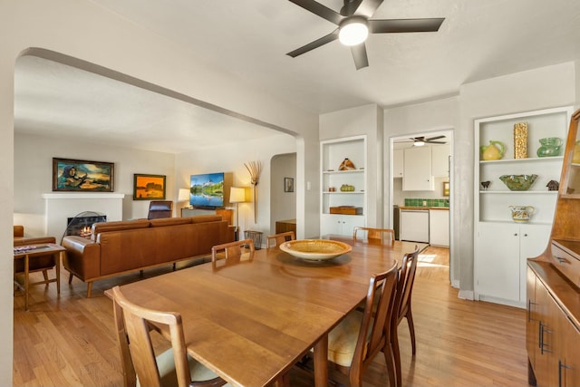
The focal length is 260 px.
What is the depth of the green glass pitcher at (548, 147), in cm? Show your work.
Edge pixels: (537, 149), (561, 149)
Real size ≈ 25.0 cm
Size in the image = 561 − 537 = 24 px
Depth = focal length × real size / size in the image = 260 × 25.0 / 24 = 270.8 cm
